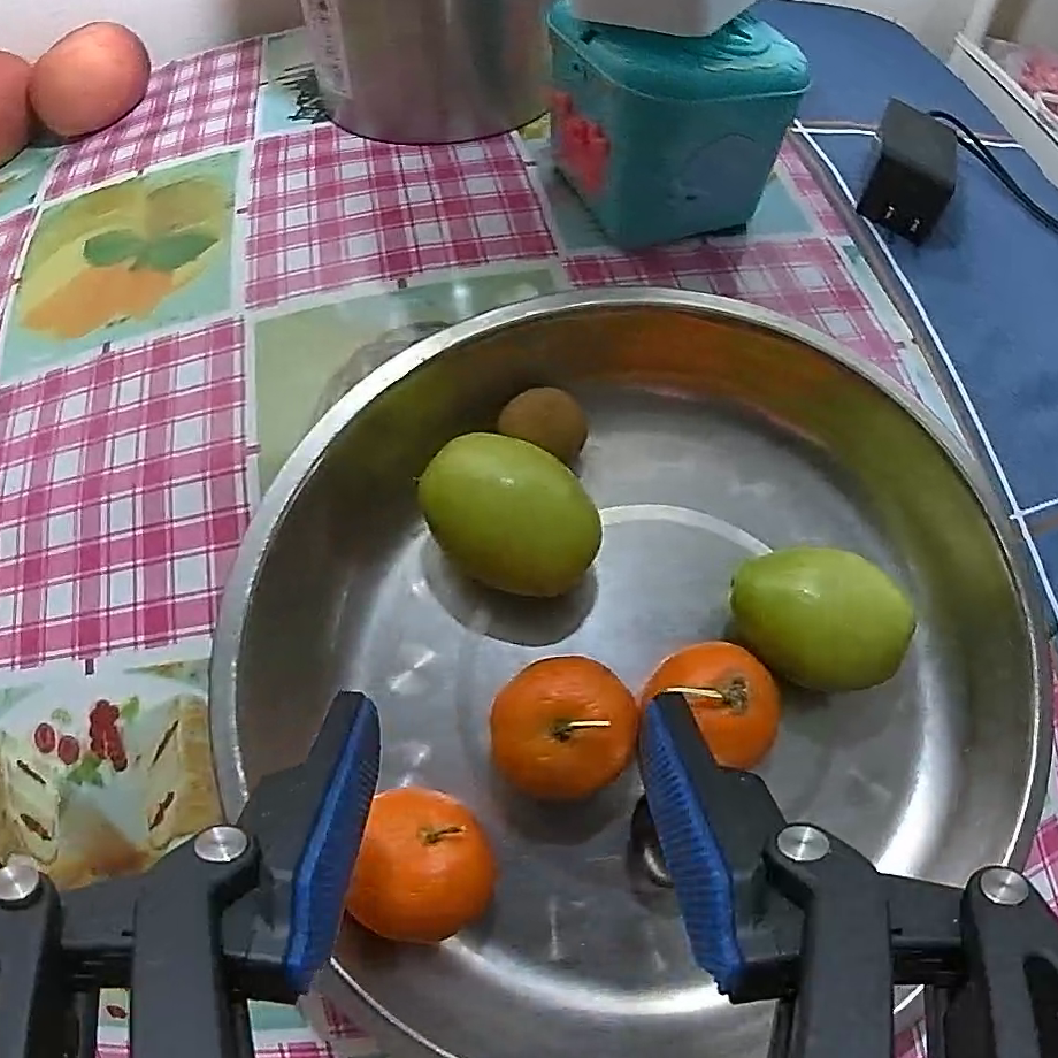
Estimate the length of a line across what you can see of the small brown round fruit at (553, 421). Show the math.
Physical size ≈ 2.5 cm
Endpoints: (510, 402), (586, 436)
Size in the image = √((586 − 510)² + (436 − 402)²) = 83 px
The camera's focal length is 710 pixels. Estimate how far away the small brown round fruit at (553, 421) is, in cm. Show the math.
Distance = focal length × physical size ÷ size in the image = 710 × 2.5 ÷ 83 = 21.4 cm
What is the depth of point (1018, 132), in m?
0.356
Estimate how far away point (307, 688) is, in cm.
18.4
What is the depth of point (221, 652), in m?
0.168
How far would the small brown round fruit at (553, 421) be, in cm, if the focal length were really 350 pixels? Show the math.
Distance = focal length × physical size ÷ size in the image = 350 × 2.5 ÷ 83 = 10.5 cm
